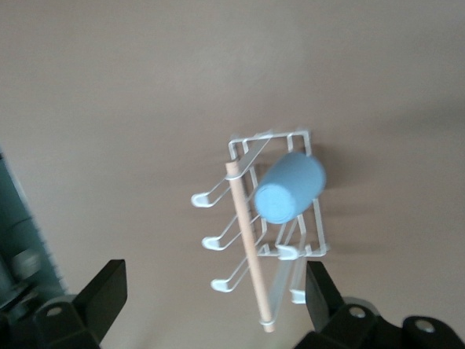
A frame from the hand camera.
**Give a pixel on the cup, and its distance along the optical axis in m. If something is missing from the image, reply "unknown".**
288,189, 0.356 m

